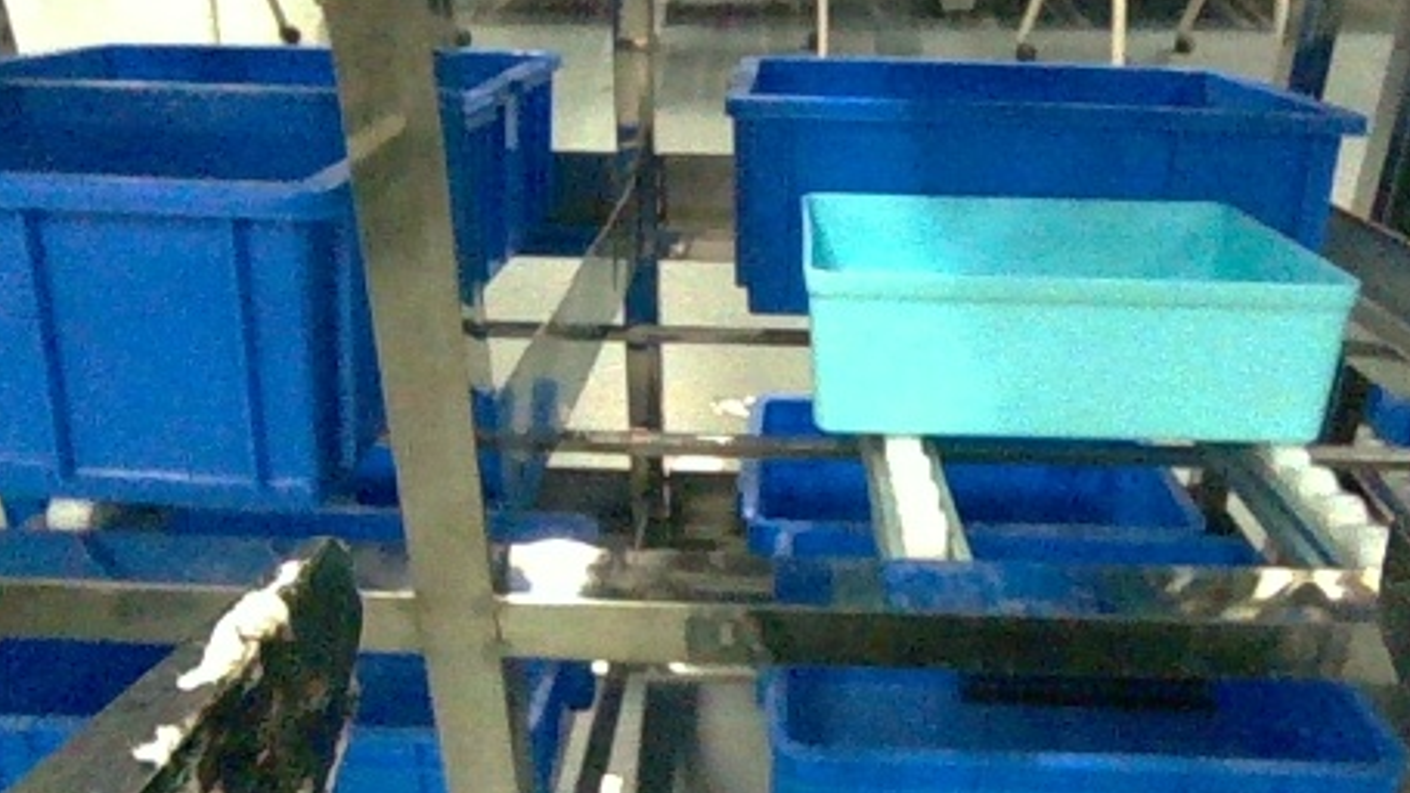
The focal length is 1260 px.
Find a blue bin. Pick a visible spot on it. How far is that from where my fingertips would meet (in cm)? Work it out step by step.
Where the fingertips would meet: pixel (879, 581), depth ≈ 10.0 cm
Blue bin: pixel (819, 125), depth ≈ 93.5 cm
Ahead = object depth − fingertip depth = 93.5 − 10.0 = 83.5 cm
Right of the fingertips ≈ 2.8 cm
Down from the fingertips ≈ -15.1 cm
Distance = √(ahead² + right² + down²) = √(83.5² + 2.8² + (-15.1)²) = 84.9 cm
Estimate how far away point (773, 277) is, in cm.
97.4
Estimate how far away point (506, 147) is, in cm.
105.9
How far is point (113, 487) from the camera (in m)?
0.626
